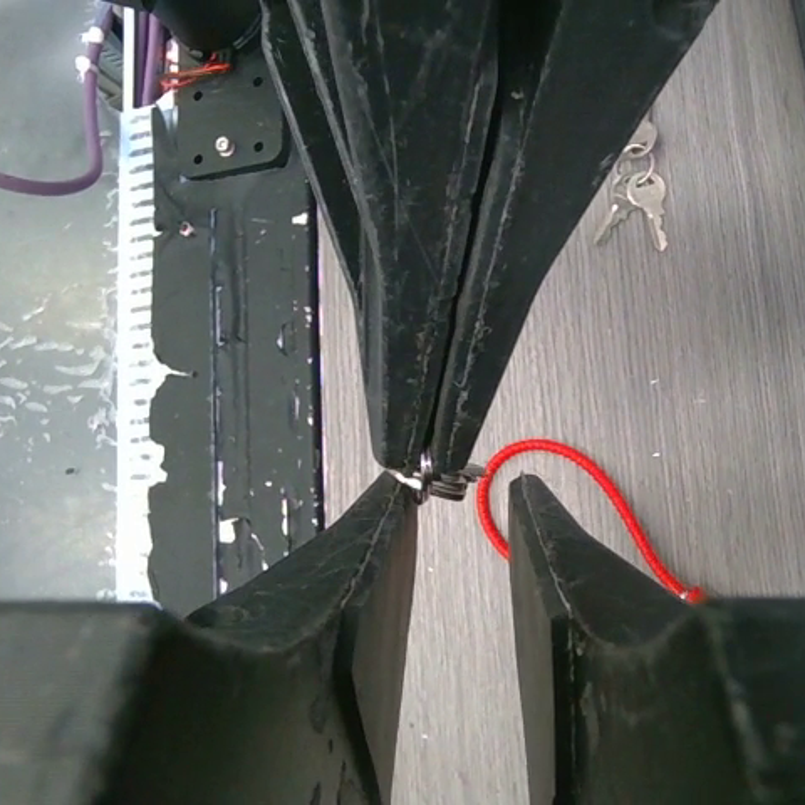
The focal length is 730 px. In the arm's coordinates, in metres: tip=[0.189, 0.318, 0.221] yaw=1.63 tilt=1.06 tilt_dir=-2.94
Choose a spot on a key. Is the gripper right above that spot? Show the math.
Key: at (646, 192)
Going straight down, the gripper lands at: (460, 486)
Error right in the picture ≈ 0.037 m
Error up in the picture ≈ 0.152 m
Picture right, in the arm's axes = (cos(yaw), sin(yaw)) = (cos(1.63), sin(1.63)) = (-0.059, 0.998)
Picture up, in the arm's axes = (-sin(yaw), cos(yaw)) = (-0.998, -0.059)
Move = error right · picture right + error up · picture up = 0.037 · (-0.059, 0.998) + 0.152 · (-0.998, -0.059) = (-0.154, 0.028) m
Goal = tip + move = (0.189, 0.318) + (-0.154, 0.028) = (0.035, 0.346) m
Length of the move = √((-0.154)² + 0.028²) = 0.157 m
Lined up (within 0.02 m)? 0.157 ≥ 0.02, so no
